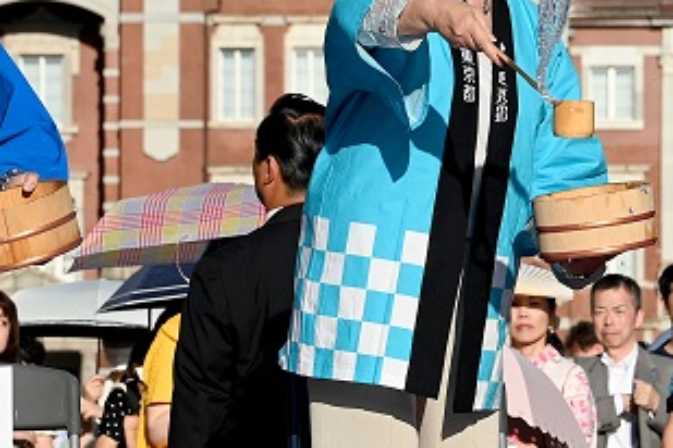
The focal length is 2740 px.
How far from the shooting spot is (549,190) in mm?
5630

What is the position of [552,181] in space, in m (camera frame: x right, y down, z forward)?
(0.45, -0.09, 5.66)

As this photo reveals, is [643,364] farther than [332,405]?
Yes

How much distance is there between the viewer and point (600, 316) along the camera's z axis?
38.5ft

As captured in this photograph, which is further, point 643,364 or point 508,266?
point 643,364

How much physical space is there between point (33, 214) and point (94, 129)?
38.5m

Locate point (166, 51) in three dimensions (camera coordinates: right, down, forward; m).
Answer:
(-2.64, -2.70, 42.83)

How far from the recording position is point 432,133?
547cm

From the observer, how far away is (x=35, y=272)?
4105 centimetres

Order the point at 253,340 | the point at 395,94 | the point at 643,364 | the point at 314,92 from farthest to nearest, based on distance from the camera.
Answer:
the point at 314,92 → the point at 643,364 → the point at 253,340 → the point at 395,94

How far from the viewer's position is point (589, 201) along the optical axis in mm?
5242

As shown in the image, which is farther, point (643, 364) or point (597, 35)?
point (597, 35)

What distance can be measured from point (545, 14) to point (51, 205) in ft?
3.43

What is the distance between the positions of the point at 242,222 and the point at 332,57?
9.15 m

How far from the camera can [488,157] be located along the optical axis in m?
5.54

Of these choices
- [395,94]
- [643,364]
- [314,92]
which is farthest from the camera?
[314,92]

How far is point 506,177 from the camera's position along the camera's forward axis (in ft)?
18.3

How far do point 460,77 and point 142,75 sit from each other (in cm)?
3751

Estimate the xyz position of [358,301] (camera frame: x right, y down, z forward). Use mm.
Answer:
(43, 152, 5388)

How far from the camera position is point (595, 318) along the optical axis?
38.8 ft

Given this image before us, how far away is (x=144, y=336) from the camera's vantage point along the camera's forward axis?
46.8 feet

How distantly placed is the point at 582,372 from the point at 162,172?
33331mm

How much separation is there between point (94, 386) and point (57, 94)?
99.7ft
